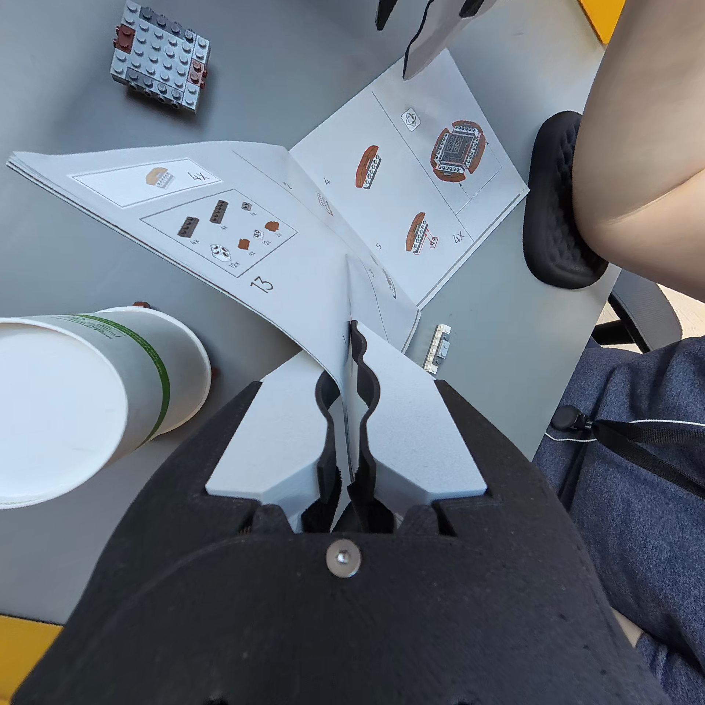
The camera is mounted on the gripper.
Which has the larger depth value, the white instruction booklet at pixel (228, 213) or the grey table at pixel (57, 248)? grey table
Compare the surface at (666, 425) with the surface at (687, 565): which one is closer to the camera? surface at (687, 565)
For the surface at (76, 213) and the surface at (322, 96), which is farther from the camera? surface at (322, 96)
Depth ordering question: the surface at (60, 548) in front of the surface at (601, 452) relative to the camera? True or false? true
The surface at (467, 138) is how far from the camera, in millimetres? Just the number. 294
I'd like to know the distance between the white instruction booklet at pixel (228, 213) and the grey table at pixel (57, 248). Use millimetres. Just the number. 166
